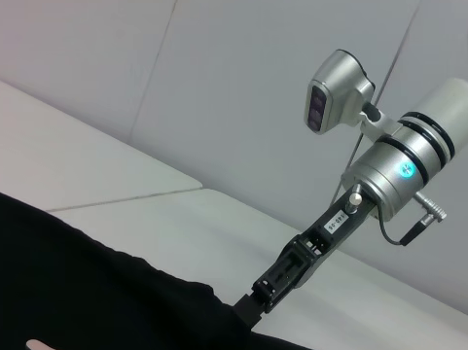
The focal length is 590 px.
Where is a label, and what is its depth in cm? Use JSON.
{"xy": [340, 218], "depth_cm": 48.3}
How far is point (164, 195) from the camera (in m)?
0.79
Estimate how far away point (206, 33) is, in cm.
89.9
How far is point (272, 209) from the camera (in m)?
0.89
